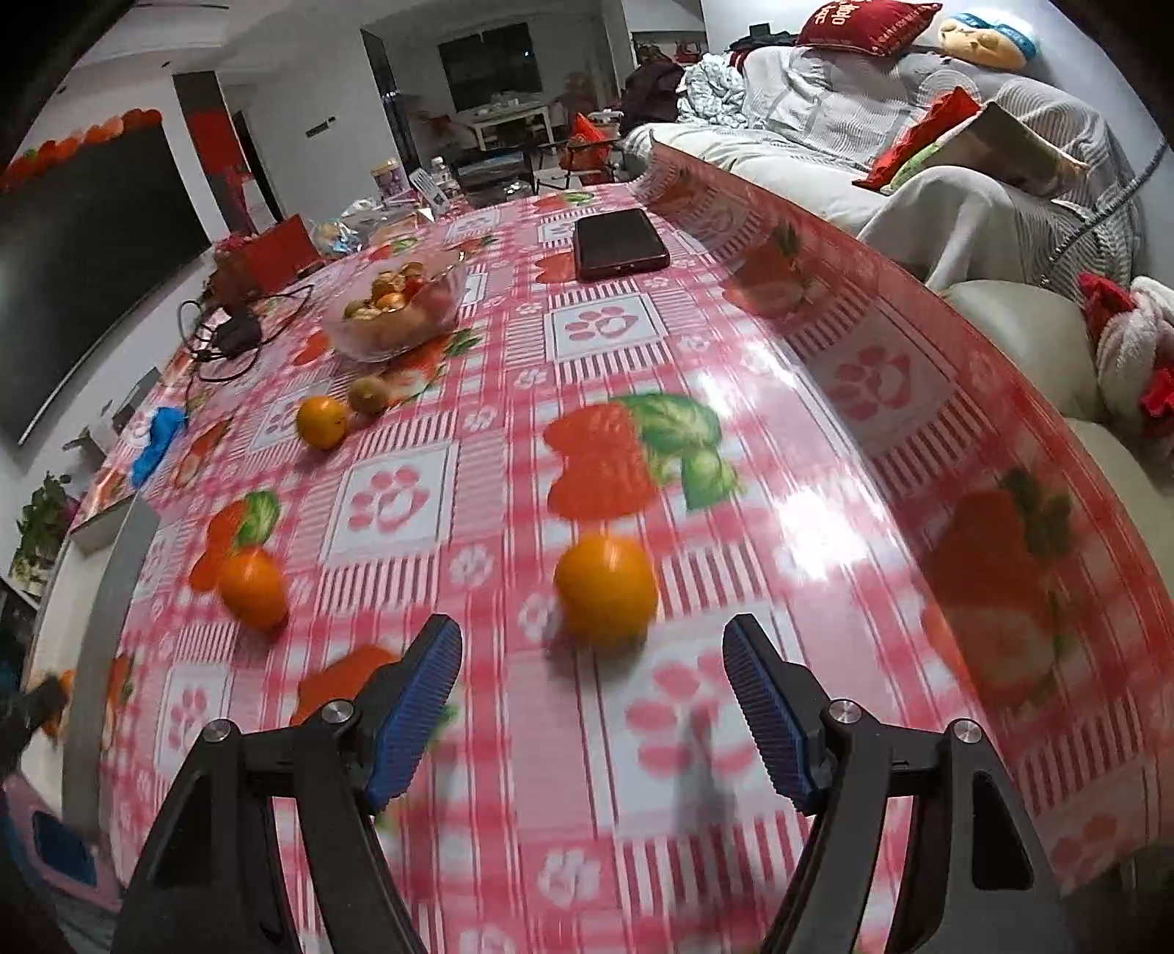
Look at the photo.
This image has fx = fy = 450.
Would the dark phone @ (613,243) have a smaller row number than the orange fruit @ (605,581) in an image array where row 0 is the top? Return JSON. -> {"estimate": "yes"}
If the two were slid sideways, each keeping its distance from the camera, until they overlapped in the picture, which of the orange fruit @ (605,581) or the dark phone would be on top? Return JSON. -> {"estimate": "the orange fruit"}
To crop the dark phone out of the photo while keeping the orange fruit @ (605,581), which edge should you trim from: top or bottom? Return JSON. -> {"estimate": "top"}
If a portrait-mode effect kept the foreground crisp and blurred the background, which of the orange fruit @ (605,581) or the dark phone would end up blurrier? Return JSON. -> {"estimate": "the dark phone"}
